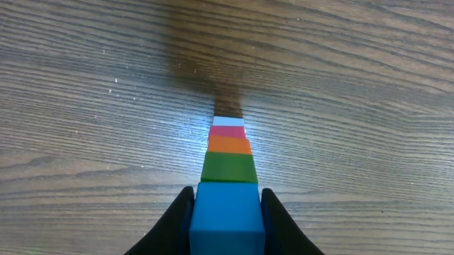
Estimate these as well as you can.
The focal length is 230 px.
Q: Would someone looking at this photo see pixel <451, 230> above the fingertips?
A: no
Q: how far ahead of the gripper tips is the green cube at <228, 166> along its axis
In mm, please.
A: 14
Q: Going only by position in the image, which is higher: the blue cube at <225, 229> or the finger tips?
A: the finger tips
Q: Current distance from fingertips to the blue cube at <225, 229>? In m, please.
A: 0.029
